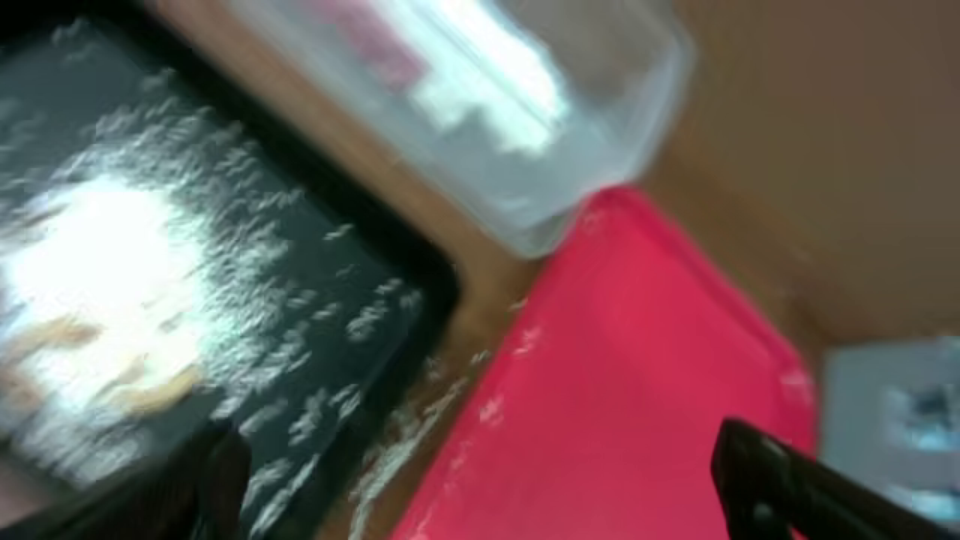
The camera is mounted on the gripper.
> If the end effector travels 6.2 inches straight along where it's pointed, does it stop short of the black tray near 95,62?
yes
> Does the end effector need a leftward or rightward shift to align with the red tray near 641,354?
right
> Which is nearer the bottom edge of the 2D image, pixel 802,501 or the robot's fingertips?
pixel 802,501
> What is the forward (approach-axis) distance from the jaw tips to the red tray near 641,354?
~24.2 centimeters
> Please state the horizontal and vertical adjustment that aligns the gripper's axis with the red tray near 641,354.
right: 12.5 centimeters, down: 15.3 centimeters
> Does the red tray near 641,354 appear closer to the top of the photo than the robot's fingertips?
yes
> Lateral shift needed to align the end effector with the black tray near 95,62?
left: 20.5 centimeters
